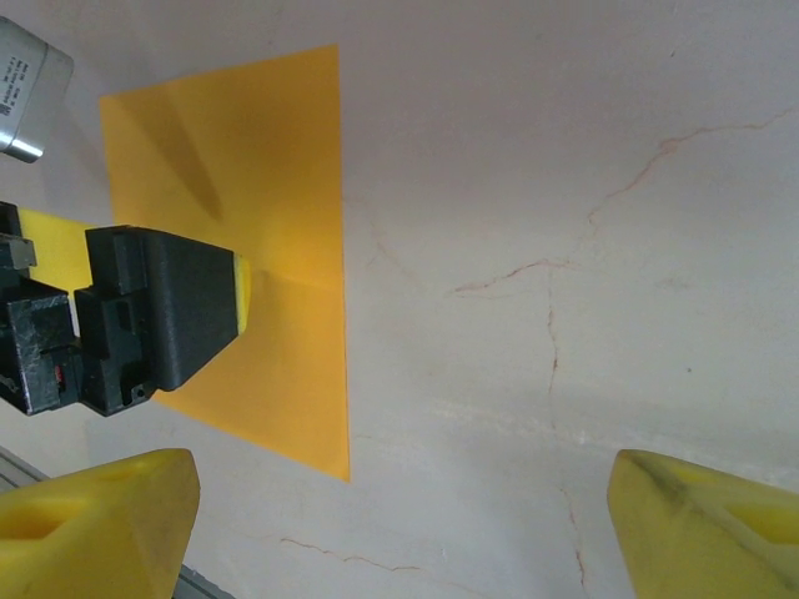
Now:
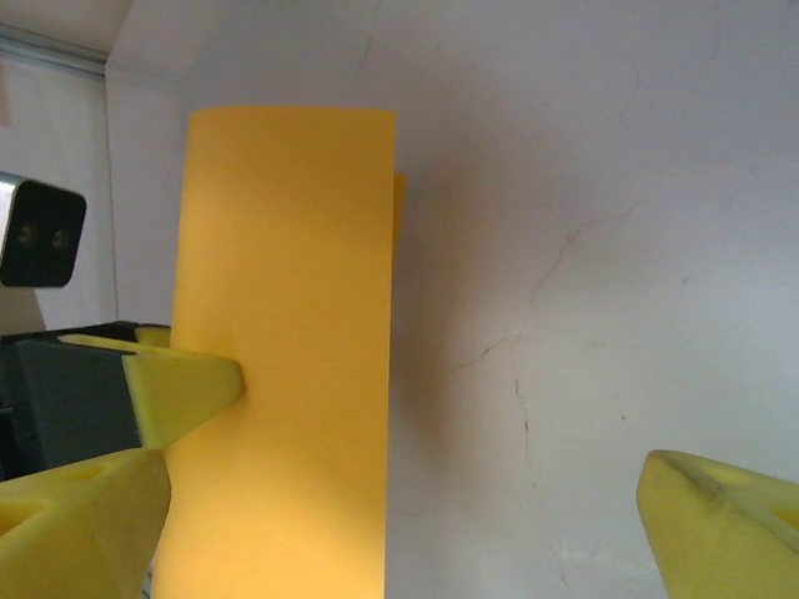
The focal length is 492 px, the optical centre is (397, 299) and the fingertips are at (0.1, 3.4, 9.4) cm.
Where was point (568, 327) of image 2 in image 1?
[639, 258]
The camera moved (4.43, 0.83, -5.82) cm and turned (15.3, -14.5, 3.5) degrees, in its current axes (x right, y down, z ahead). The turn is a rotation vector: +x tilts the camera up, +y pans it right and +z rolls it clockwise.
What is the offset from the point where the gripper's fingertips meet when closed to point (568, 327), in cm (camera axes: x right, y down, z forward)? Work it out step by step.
Match in image 1: (639, 258)
Lens distortion: small
Without the rotation = (639, 258) rotated by (-15.3, 14.5, -3.5) degrees = (825, 374)
Parallax in x = 825 - 568 = 257 px
Pixels from centre = 825 - 397 = 428 px
Depth = (focal length * move right - pixels from centre * move ahead) / parallax = (492 * 4.43 - 428 * (-5.82)) / 257 = (2179.56 - (-2490.96)) / 257 = 4670.52 / 257 = 18.2 cm
Right of the camera = (x - centre x) * depth / focal length = (568 - 397) * 18.2 / 492 = 6.3 cm
Down from the camera = (y - centre y) * depth / focal length = (327 - 299) * 18.2 / 492 = 1.0 cm
Offset = (right, down, depth) - fingertips = (6.3, 1.0, 18.2) - (0.1, 3.4, 9.4) = (6.2, -2.4, 8.8) cm
Between the fingers? no
